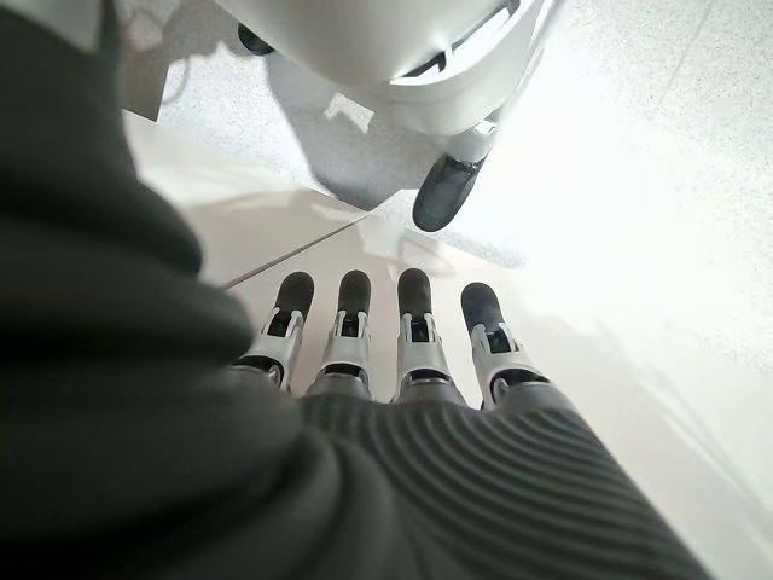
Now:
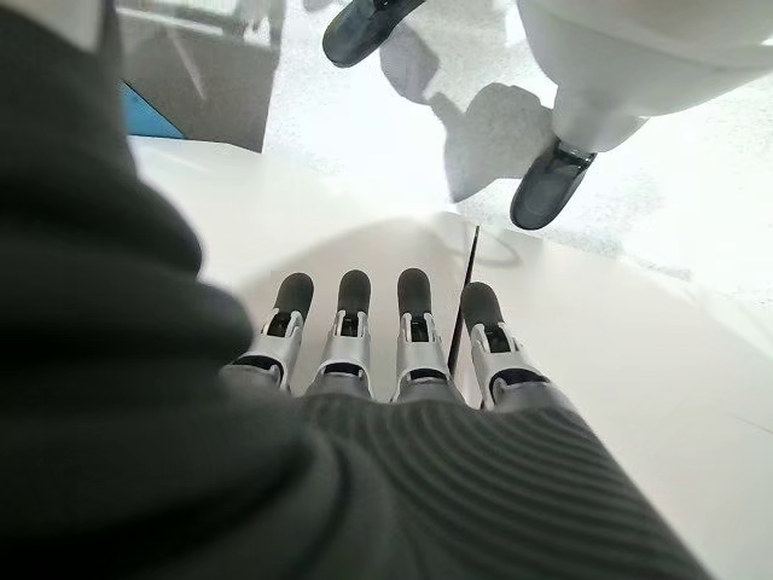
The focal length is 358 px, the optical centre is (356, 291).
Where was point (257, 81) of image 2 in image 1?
[156, 47]
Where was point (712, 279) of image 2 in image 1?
[570, 284]
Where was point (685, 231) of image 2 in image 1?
[550, 239]
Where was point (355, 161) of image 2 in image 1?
[257, 144]
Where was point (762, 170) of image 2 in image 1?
[615, 189]
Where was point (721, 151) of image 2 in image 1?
[581, 169]
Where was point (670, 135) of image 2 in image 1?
[540, 152]
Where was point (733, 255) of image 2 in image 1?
[588, 263]
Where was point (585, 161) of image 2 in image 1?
[472, 168]
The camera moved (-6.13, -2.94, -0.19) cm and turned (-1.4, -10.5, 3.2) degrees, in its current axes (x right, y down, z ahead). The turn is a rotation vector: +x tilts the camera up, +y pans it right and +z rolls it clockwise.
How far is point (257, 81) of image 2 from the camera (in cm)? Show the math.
In image 1: (156, 47)
Lens distortion: small
With the camera's turn undone = (156, 47) rotated by (1.4, 10.5, -3.2) degrees = (220, 64)
Shift in x = 220 - 257 = -37 px
Pixels from centre = 220 - 356 = -136 px
Depth = (focal length * move right - pixels from centre * move ahead) / shift = (358 * (-6.13) - (-136) * (-0.19)) / (-37) = (-2194.54 - 25.84) / (-37) = -2220.38 / (-37) = 60.0 cm
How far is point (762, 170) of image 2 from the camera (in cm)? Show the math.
In image 1: (615, 189)
Lens distortion: too large to triangulate
Depth ~ 43.3 cm
